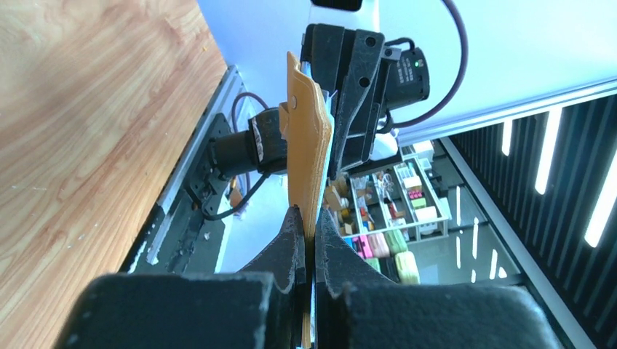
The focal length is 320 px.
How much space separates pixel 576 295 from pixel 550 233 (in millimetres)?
675

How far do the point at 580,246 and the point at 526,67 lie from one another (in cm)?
336.7

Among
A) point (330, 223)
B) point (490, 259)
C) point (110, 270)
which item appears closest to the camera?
point (330, 223)

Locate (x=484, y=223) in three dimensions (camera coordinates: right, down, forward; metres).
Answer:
(2.376, 0.642, 4.371)

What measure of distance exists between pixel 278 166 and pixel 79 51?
24.2 cm

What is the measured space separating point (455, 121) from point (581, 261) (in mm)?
3453

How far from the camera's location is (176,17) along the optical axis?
478mm

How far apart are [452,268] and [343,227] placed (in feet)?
5.302

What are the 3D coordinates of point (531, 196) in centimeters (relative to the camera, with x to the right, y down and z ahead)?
(254.7, 22.3, 365.2)

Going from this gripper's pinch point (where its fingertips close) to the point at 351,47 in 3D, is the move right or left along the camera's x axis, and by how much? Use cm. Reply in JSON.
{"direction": "right", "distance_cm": 2.9}

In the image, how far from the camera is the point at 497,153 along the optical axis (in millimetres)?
4081

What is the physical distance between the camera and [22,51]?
0.743ft

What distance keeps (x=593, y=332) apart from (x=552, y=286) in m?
0.534

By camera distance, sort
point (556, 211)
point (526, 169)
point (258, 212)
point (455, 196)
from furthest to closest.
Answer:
point (455, 196) > point (526, 169) > point (556, 211) > point (258, 212)

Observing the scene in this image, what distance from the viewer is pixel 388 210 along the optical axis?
4764 millimetres

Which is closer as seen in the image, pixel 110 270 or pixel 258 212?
pixel 110 270

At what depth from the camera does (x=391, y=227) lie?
4.433 m

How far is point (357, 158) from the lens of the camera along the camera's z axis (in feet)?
0.846

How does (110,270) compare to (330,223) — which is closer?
(330,223)

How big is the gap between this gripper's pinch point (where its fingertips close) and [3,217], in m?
0.193

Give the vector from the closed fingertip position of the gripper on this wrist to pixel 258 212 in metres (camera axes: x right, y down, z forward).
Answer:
(-0.107, 0.051, 0.464)

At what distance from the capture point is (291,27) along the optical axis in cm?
65.7

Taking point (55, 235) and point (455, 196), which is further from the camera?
point (455, 196)

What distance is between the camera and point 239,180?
55.8cm

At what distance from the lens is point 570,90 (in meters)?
0.748

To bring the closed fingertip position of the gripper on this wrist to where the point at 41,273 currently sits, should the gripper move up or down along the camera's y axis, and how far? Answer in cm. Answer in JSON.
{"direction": "down", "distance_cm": 4.5}

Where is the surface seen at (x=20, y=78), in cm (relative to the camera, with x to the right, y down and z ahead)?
(-20.8, -7.0, 22.0)
